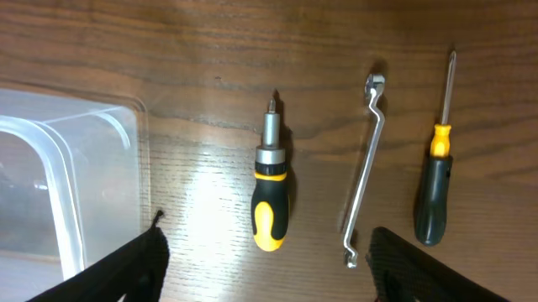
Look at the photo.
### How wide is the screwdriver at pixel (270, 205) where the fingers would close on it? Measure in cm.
2.3 cm

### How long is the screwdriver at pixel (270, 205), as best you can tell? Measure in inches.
4.6 in

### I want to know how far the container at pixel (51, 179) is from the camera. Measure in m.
0.123 m

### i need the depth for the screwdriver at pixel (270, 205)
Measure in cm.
20.3 cm

